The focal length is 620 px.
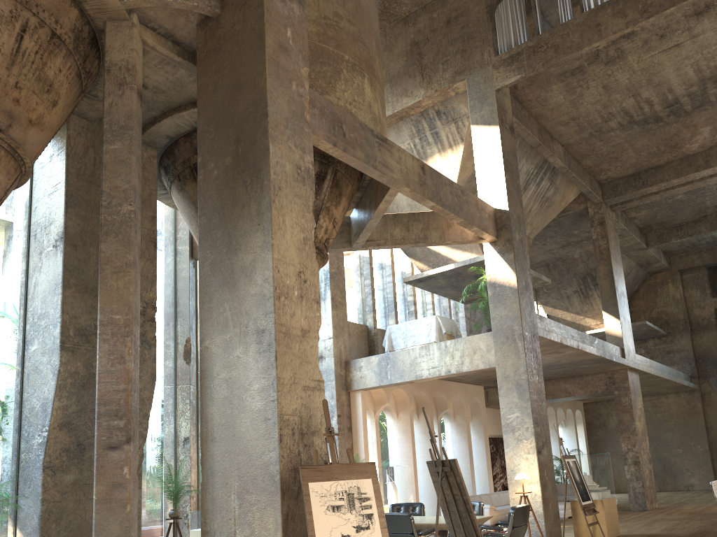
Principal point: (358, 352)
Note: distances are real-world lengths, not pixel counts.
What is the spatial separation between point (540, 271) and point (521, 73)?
1261 centimetres

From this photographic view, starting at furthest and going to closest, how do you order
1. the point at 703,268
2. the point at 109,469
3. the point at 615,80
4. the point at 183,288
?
the point at 703,268 → the point at 615,80 → the point at 183,288 → the point at 109,469

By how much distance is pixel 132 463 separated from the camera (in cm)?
577

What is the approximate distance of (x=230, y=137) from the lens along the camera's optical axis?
619 cm

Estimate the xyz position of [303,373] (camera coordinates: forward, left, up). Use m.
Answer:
(5.65, 0.50, -0.20)

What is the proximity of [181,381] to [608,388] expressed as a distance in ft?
39.2

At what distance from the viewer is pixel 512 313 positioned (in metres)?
11.5

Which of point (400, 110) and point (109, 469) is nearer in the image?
point (109, 469)

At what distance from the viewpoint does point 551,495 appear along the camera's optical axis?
11.1 m

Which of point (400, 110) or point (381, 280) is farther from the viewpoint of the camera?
point (381, 280)

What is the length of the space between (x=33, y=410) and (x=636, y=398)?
50.0 feet

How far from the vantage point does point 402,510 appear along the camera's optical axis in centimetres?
1068

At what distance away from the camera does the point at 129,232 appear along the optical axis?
612 centimetres

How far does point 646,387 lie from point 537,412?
1284 centimetres

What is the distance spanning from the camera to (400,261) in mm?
56059

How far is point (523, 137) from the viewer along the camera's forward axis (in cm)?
1420

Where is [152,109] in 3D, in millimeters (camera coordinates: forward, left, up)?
(8336, 2784, 3285)

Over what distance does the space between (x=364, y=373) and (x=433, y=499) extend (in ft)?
14.0

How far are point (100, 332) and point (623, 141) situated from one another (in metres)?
14.5

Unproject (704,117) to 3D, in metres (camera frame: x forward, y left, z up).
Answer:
(14.85, -8.34, 5.65)

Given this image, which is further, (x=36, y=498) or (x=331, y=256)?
(x=331, y=256)

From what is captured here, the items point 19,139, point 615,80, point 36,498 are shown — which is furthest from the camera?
point 615,80

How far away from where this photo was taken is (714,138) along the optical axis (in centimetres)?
1583
